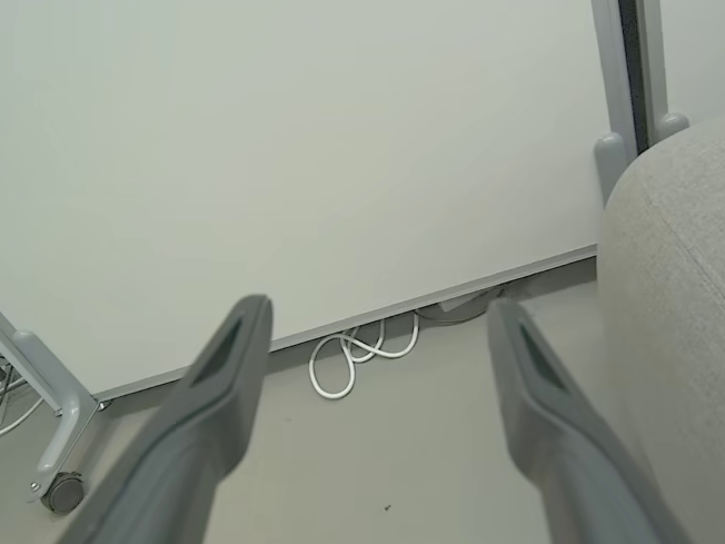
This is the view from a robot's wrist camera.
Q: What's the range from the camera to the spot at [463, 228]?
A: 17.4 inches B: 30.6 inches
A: B: 30.6 inches
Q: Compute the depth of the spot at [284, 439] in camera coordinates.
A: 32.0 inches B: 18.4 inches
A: A: 32.0 inches
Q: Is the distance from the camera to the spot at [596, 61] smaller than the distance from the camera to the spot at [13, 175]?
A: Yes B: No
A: A: Yes
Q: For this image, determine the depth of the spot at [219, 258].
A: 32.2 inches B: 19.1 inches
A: A: 32.2 inches
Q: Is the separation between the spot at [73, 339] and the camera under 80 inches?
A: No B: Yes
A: B: Yes
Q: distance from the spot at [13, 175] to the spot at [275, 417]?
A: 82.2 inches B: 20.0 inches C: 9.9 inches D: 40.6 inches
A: B: 20.0 inches
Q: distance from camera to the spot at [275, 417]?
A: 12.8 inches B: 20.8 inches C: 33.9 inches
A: C: 33.9 inches
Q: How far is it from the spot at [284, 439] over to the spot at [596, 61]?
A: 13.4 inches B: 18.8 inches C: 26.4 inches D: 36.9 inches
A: C: 26.4 inches
